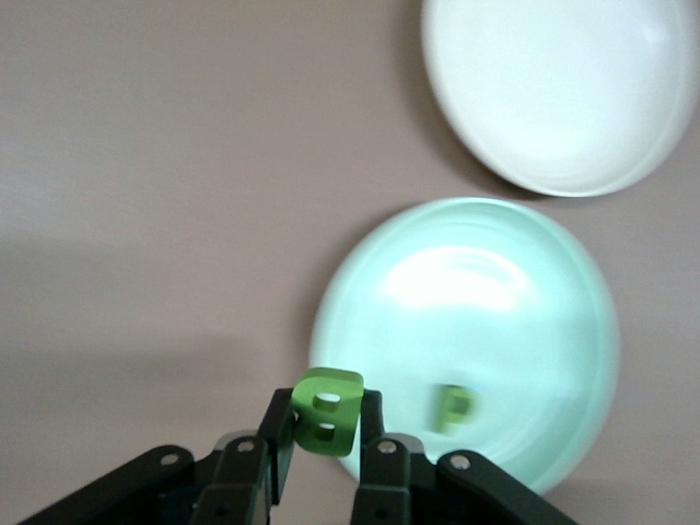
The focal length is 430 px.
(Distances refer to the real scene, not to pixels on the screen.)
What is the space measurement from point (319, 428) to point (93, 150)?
0.660 feet

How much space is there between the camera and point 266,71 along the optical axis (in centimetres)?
25.1

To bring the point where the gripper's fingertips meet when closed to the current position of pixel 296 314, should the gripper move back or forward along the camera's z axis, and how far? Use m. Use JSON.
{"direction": "forward", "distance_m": 0.094}

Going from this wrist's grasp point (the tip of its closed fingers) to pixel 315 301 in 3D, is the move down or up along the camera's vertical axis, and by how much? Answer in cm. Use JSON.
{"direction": "up", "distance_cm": 4.1}

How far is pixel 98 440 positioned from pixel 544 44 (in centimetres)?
37.1

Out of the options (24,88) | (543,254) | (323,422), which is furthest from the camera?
(543,254)

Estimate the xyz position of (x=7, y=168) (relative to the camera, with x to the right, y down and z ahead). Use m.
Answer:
(-0.186, -0.053, 0.226)

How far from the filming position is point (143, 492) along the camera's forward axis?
98 millimetres

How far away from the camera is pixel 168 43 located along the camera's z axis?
240mm

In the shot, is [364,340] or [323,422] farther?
[364,340]

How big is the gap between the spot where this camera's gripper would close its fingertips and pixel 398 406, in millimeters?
114

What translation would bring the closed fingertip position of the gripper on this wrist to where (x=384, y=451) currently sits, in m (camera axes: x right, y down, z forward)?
(0.019, -0.012, -0.048)

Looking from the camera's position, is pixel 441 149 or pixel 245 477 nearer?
pixel 245 477

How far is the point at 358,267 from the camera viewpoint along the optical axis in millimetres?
246

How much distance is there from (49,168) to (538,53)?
30.9cm

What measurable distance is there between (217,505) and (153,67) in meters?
0.238

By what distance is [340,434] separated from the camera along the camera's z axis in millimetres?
140

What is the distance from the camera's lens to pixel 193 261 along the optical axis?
24.6 centimetres

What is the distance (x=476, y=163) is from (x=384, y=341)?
131mm

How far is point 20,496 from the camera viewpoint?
0.231 meters

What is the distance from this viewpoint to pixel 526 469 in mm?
280

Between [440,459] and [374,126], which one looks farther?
[374,126]

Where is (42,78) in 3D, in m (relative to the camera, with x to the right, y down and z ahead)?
(-0.169, -0.102, 0.228)

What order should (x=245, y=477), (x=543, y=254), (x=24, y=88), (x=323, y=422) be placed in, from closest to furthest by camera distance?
(x=245, y=477)
(x=323, y=422)
(x=24, y=88)
(x=543, y=254)

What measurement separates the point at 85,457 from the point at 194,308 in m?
0.102

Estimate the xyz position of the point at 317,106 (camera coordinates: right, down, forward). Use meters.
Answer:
(-0.022, -0.098, 0.257)

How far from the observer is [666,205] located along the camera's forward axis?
0.308 meters
